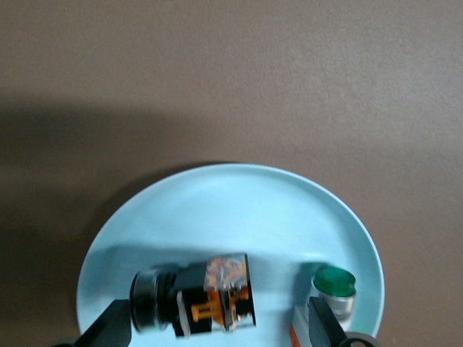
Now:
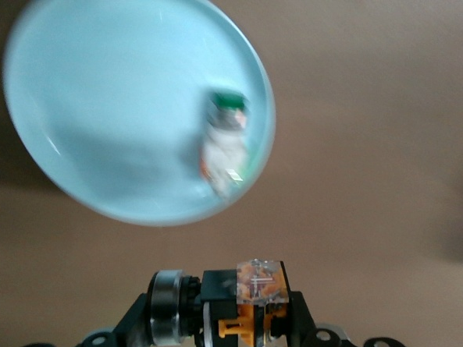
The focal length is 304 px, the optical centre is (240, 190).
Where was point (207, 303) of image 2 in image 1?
moved
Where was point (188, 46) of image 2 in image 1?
[282, 222]
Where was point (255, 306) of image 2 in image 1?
moved
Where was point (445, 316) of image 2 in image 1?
out of view
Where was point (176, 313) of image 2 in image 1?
moved
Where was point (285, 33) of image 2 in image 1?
[389, 200]
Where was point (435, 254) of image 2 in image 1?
out of view
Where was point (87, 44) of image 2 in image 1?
[169, 227]
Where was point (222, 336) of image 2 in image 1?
moved
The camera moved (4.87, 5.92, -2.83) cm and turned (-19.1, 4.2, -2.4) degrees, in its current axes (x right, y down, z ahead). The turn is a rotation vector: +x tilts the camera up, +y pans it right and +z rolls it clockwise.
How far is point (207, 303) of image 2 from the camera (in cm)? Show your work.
Match in image 1: it moved, so can't triangulate
Depth by eye ≈ 13.1 cm
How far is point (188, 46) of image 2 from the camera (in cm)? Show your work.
Match in image 1: (282, 222)
Lens distortion: small
Without the rotation = (282, 222) rotated by (19.1, -4.2, 2.4) degrees = (261, 121)
Shift in y = 121 − 46 = 75 px
Pixels from centre = 121 − 190 = -69 px
Depth = (focal length × move down − pixels from centre × move ahead) ÷ shift = (304 × 5.92 − (-69) × (-2.83)) ÷ 75 = (1799.68 − 195.27) ÷ 75 = 1604.41 ÷ 75 = 21.4 cm
